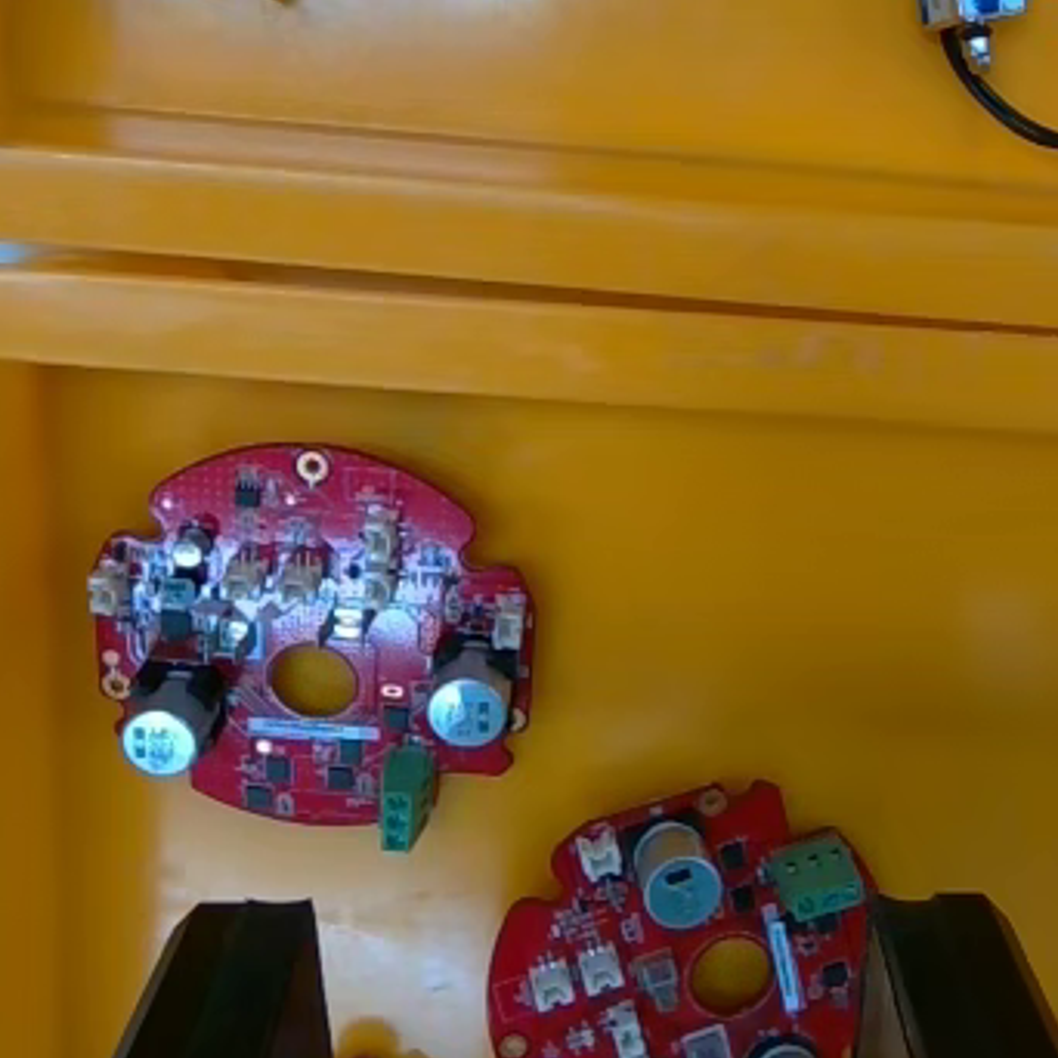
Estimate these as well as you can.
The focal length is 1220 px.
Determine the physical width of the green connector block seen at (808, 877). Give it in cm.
Around 1.7 cm
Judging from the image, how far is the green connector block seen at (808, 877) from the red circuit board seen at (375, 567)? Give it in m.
Around 0.114 m
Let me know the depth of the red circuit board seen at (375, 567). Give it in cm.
Around 24.4 cm
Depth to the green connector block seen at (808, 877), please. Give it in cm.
Around 25.9 cm
